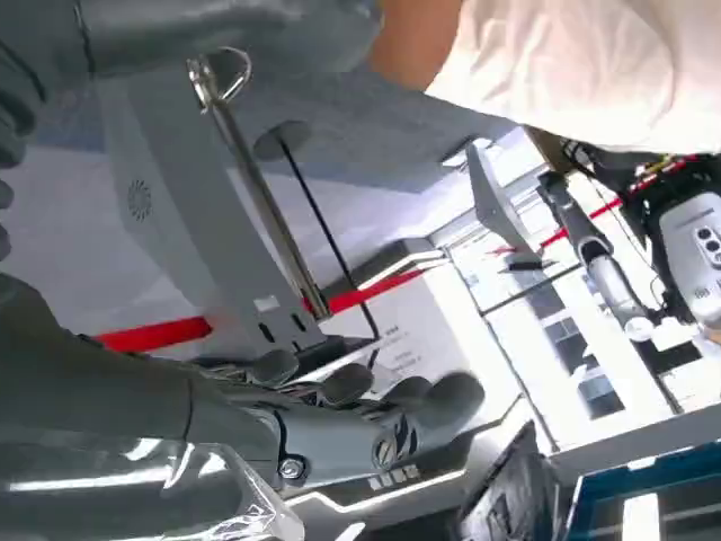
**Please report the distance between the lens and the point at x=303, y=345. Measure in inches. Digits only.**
39.9

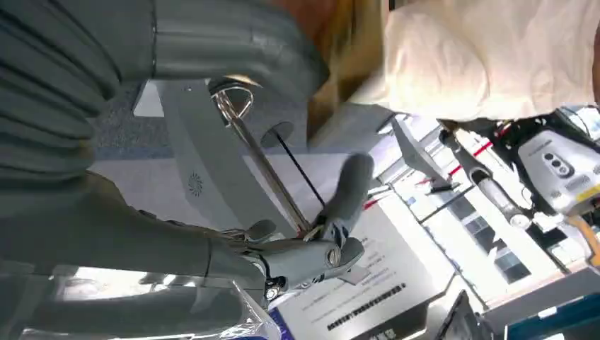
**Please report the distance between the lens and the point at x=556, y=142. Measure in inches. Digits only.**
51.0

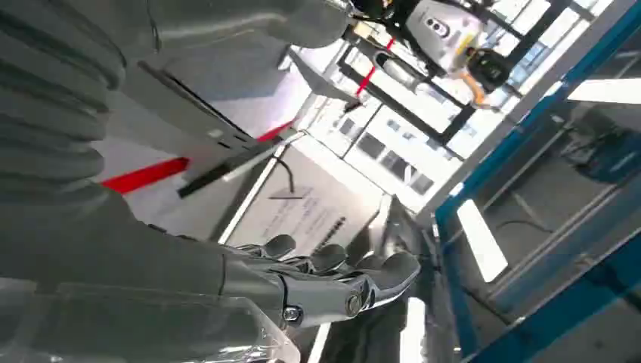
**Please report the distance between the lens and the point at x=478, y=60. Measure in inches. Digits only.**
65.3

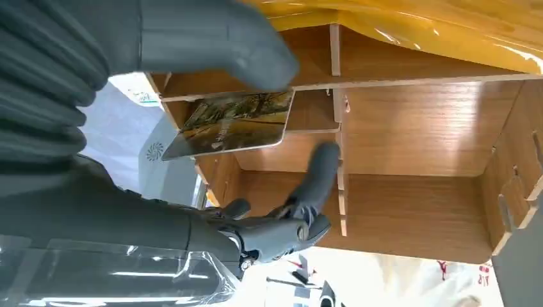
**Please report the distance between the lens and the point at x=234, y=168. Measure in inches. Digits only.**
8.7

